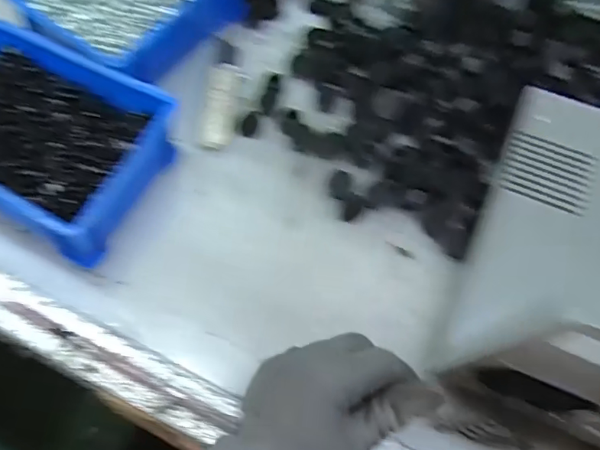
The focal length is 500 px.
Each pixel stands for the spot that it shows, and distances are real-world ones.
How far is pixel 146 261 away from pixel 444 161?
0.268 metres

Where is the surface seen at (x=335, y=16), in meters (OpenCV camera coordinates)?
(0.030, -0.212, 0.559)

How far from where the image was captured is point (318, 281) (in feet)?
1.371

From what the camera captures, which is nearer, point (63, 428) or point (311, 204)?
point (311, 204)

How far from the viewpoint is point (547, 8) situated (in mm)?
542

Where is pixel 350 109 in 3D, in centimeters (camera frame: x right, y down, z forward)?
(4.2, -10.5, 49.8)

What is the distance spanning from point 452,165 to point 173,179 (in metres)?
0.239

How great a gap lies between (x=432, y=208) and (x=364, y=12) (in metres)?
0.218

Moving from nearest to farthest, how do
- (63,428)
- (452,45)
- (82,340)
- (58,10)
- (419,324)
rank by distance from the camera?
1. (82,340)
2. (419,324)
3. (58,10)
4. (452,45)
5. (63,428)

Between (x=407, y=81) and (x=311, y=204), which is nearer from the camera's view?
(x=311, y=204)

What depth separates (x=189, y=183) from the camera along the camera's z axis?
43.1 cm

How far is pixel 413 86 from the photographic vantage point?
1.635 feet

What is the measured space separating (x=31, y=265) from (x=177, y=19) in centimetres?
25.3

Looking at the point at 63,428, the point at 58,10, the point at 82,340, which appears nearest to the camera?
the point at 82,340

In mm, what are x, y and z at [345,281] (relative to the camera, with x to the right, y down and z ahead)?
(34, 48, 420)

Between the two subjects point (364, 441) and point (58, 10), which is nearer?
point (364, 441)

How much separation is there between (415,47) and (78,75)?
1.016 ft

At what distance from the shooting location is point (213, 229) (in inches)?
16.52

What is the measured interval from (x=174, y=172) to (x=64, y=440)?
83.7 centimetres

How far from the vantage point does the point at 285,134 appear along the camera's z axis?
0.472m

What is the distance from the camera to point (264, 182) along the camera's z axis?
1.480 feet

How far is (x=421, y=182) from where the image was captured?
0.455m

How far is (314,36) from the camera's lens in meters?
0.533
